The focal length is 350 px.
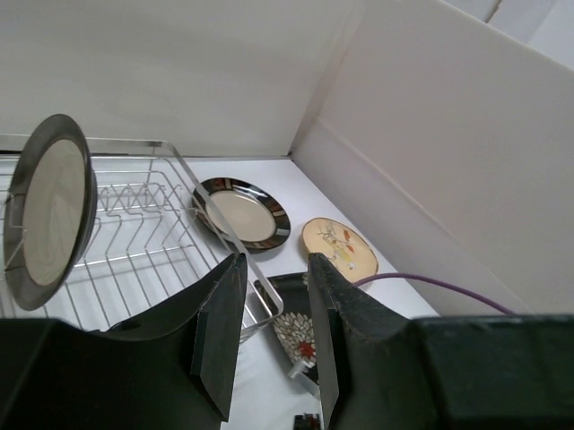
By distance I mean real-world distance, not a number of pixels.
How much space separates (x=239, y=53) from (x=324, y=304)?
2.636 feet

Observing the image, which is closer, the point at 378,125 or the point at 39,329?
the point at 39,329

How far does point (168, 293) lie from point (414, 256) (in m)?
0.629

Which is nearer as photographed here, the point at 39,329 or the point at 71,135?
the point at 39,329

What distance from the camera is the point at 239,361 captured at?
20.46 inches

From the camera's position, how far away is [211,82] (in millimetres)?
784

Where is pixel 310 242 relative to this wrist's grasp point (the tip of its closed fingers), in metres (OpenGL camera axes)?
(0.054, -0.034, -0.649)

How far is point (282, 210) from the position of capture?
0.817 meters

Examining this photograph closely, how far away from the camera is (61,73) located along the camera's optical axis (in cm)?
58.6

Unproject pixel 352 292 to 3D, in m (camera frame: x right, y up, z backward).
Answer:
(0.017, -0.020, -0.097)

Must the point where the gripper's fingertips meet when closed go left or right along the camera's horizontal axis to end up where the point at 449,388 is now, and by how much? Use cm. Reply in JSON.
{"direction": "right", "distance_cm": 2.0}

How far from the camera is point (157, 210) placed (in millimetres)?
670

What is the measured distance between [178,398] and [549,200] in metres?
0.839

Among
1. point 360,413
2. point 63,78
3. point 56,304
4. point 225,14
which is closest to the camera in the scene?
point 360,413

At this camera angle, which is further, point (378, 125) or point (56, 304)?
point (378, 125)

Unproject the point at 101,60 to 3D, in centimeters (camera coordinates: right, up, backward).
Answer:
(-33.1, 28.2, -61.2)

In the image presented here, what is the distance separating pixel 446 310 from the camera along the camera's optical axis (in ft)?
2.848

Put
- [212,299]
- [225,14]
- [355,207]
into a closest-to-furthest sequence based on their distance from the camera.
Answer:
[212,299] < [225,14] < [355,207]

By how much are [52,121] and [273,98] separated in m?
0.630

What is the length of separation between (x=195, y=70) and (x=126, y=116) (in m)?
0.174

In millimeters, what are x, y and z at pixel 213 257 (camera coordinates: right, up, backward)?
(-136, -67, -633)

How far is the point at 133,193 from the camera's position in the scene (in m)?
0.671

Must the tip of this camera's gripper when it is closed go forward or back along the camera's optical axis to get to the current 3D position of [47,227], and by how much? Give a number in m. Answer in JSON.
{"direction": "forward", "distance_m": 0.238}

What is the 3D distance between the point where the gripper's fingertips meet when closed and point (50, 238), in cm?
34.5

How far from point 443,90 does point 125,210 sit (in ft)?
2.407

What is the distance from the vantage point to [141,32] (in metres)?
0.621

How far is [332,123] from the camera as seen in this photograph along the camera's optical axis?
1.049 meters
